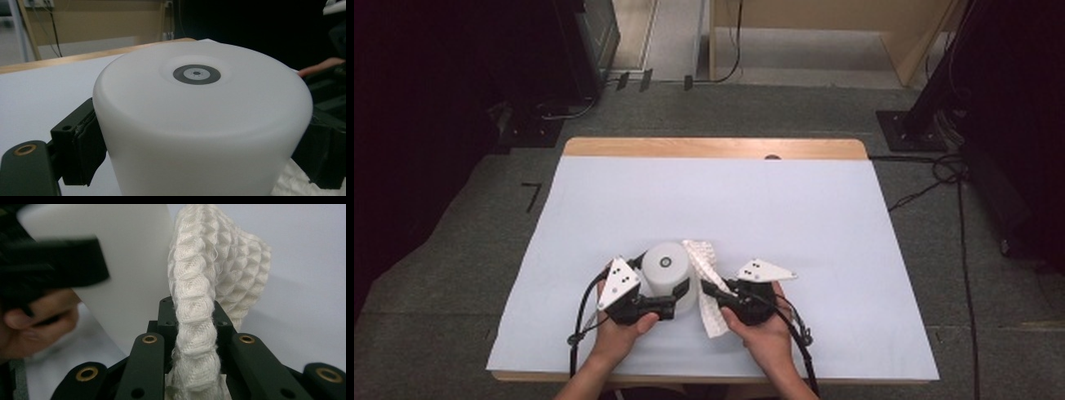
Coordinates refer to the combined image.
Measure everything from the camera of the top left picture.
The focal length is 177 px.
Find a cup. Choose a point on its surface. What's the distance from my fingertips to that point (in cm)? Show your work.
Where the fingertips would meet: at (189, 108), depth ≈ 11.2 cm
Cup: at (204, 122), depth ≈ 5.1 cm
Forward = object depth − fingertip depth = 5.1 − 11.2 = -6.1 cm
Right of the fingertips ≈ -0.1 cm
Down from the fingertips ≈ 0.1 cm
Distance = √(forward² + right² + down²) = √((-6.1)² + (-0.1)² + 0.1²) = 6.1 cm
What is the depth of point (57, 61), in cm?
40.4
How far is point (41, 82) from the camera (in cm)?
29.5
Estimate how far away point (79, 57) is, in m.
0.429
